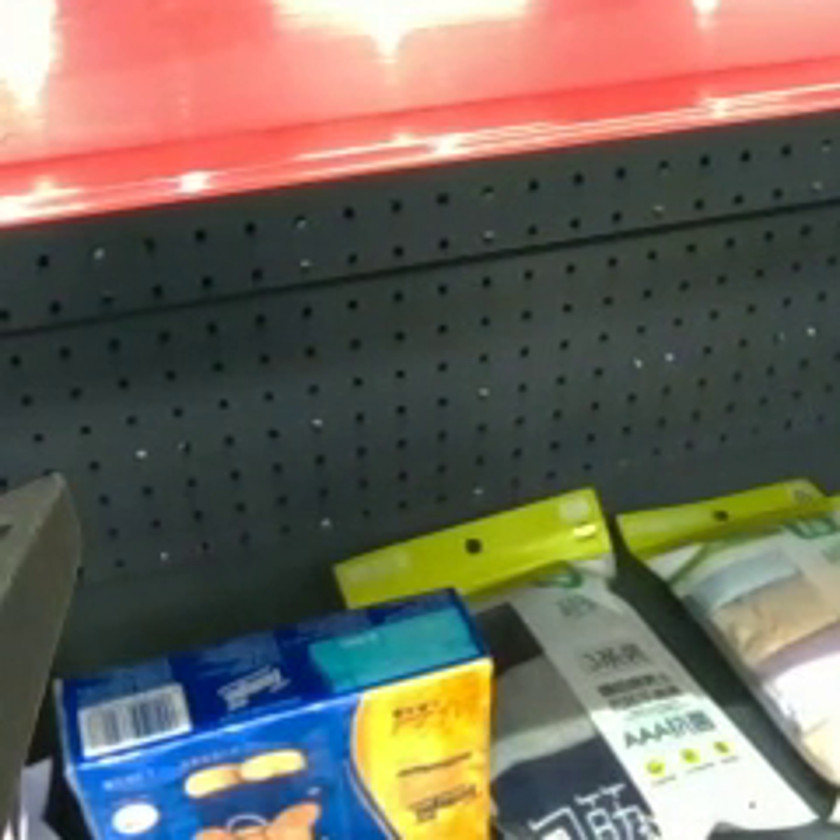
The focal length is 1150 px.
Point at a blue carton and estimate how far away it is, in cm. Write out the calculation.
Pixel: (274, 782)
Opposite edges: (91, 832), (493, 722)
Size in pixels = sqrt((493 - 91)^2 + (832 - 722)^2) = 417 px
Real size: about 15.9 cm
Depth = focal length * real size / size in pixels = 1150 * 15.9 / 417 = 43.8 cm
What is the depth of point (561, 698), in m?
0.562
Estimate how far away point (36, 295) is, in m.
0.546
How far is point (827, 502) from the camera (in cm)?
72.0
